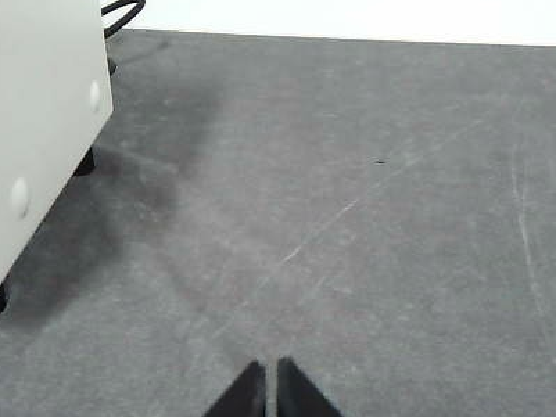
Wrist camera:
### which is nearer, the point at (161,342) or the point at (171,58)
Closer: the point at (161,342)

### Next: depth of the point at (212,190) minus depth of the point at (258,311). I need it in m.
About 0.10 meters further away.

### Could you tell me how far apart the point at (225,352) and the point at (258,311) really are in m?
I'd say 0.03 meters.

